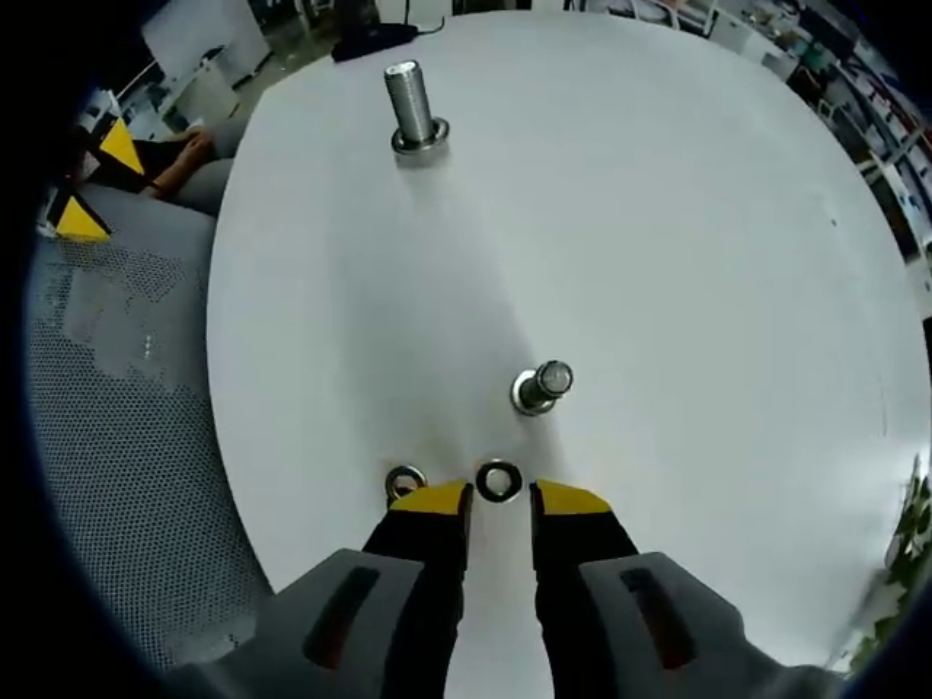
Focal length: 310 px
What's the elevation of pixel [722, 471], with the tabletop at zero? 0.0 cm
